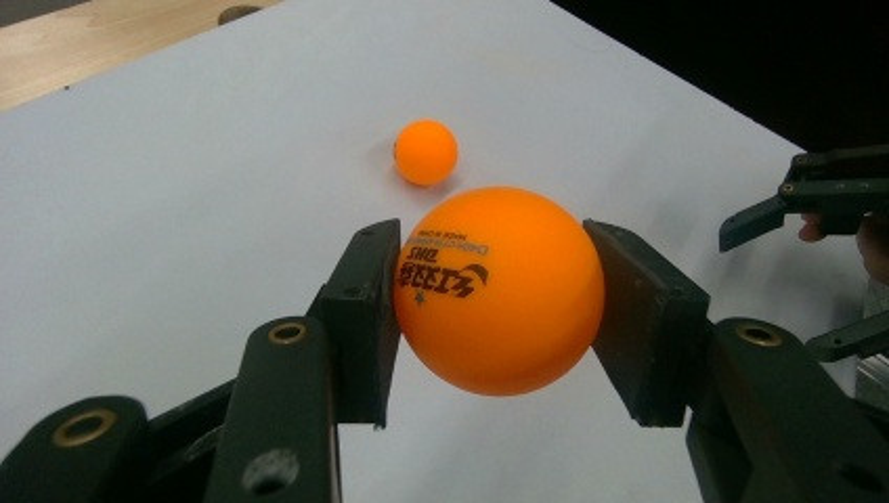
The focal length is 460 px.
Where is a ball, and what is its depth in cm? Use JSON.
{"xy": [497, 292], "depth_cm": 8.0}
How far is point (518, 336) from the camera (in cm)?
8.0
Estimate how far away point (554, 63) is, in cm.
40.6
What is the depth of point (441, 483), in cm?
20.8
